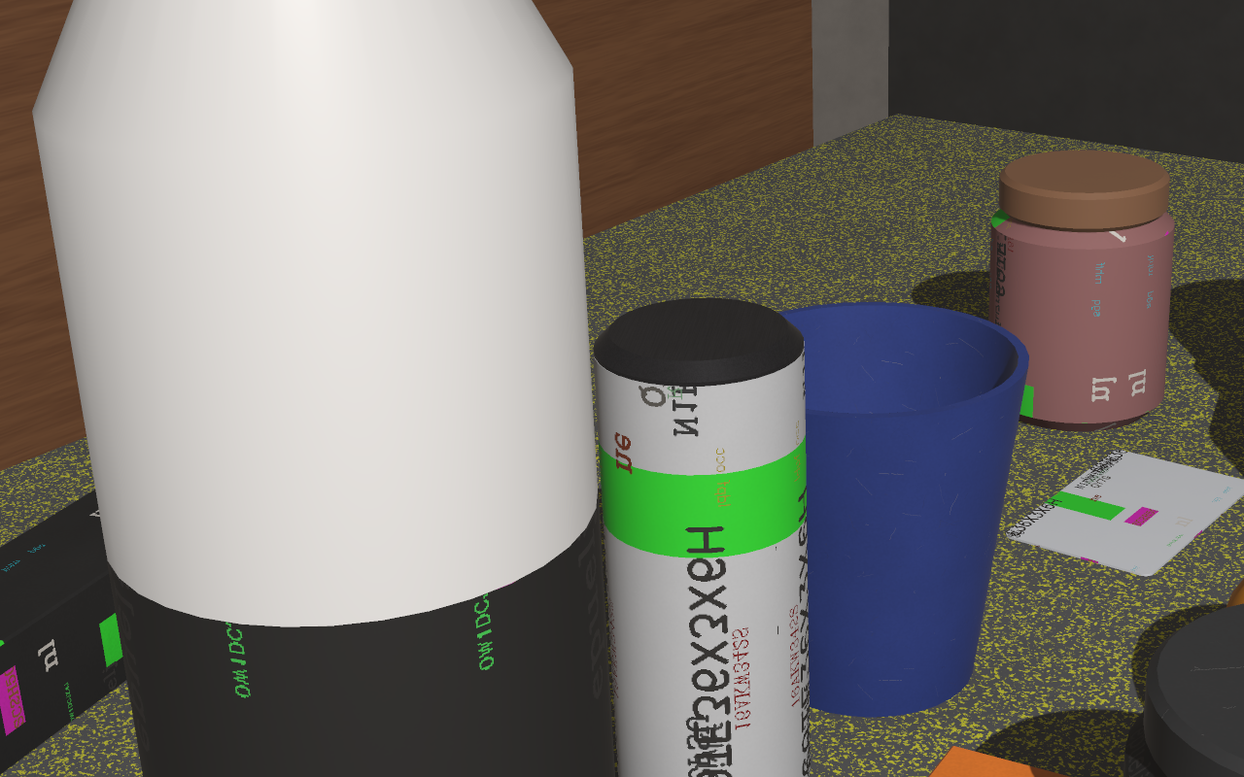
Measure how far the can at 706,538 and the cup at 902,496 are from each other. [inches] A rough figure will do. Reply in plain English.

Straight-line distance, the can at 706,538 to the cup at 902,496: 3 inches.

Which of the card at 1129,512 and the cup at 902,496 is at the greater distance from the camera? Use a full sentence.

Between the cup at 902,496 and the card at 1129,512, the one that lies farther from the camera is the card.

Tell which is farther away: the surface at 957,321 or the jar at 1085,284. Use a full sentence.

Comparing the jar at 1085,284 and the surface at 957,321, the more distant object is the jar at 1085,284.

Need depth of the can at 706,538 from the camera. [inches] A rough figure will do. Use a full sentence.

Along the camera's viewing axis, the can at 706,538 is 19 inches out.

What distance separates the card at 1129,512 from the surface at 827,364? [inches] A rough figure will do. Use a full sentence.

The straight-line distance between the card at 1129,512 and the surface at 827,364 is 6 inches.

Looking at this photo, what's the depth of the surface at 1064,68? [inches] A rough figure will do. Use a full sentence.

The distance from the camera to the surface at 1064,68 is 81 inches.

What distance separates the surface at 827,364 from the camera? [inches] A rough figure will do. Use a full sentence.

The surface at 827,364 has a depth from the camera of 23 inches.

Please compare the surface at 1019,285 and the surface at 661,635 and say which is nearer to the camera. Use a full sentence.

Between the surface at 1019,285 and the surface at 661,635, the lens is nearest to the surface at 661,635.

